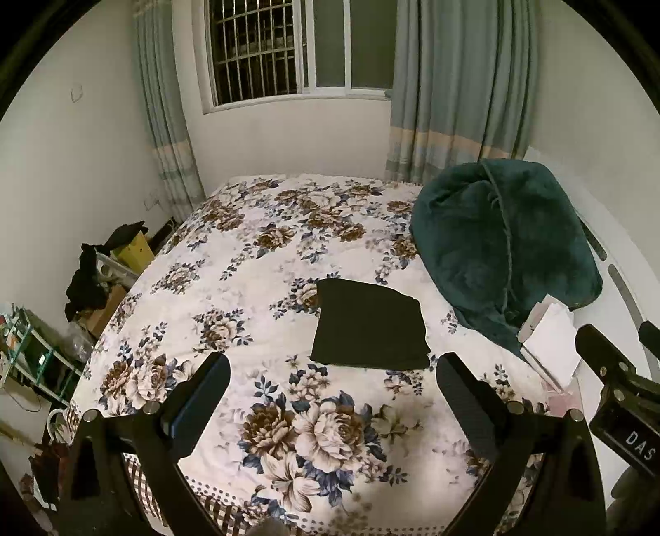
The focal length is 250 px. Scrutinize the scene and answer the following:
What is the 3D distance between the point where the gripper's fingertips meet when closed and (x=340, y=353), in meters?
0.58

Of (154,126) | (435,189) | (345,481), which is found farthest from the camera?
(154,126)

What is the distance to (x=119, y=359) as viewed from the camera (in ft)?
2.04

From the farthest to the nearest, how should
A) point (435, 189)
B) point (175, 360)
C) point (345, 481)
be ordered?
point (435, 189) > point (175, 360) > point (345, 481)

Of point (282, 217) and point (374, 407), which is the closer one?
point (374, 407)

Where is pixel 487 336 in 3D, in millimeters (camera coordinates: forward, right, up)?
(725, 533, -187)

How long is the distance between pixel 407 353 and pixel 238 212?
1021 mm

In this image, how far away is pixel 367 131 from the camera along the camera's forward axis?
1352 mm

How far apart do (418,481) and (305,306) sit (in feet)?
2.02

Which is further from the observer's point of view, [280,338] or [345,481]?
[280,338]

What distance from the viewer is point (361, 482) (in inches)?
18.75

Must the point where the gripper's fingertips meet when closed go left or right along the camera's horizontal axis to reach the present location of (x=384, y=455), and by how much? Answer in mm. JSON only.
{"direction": "right", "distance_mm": 142}

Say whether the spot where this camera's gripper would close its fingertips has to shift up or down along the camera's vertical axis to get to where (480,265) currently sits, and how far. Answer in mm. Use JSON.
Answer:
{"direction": "up", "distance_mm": 87}

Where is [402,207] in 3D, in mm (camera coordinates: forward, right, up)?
(1184, 364, 361)

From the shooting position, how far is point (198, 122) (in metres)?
1.41

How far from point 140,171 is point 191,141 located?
0.46m

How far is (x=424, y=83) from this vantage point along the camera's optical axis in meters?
0.99

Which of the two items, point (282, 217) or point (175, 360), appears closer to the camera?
point (175, 360)

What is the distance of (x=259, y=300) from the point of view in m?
0.81

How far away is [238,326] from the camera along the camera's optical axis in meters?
0.74

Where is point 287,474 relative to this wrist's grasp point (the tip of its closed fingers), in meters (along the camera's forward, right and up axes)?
(0.355, -0.101, -0.437)

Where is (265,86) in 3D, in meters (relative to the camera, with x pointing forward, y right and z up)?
(1.332, -0.437, 1.330)

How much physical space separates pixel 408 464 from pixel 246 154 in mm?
1914

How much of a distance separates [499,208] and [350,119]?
1.02m

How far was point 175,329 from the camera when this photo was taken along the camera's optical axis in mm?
722

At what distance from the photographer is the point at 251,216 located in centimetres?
117.2

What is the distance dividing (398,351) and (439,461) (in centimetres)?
34.5
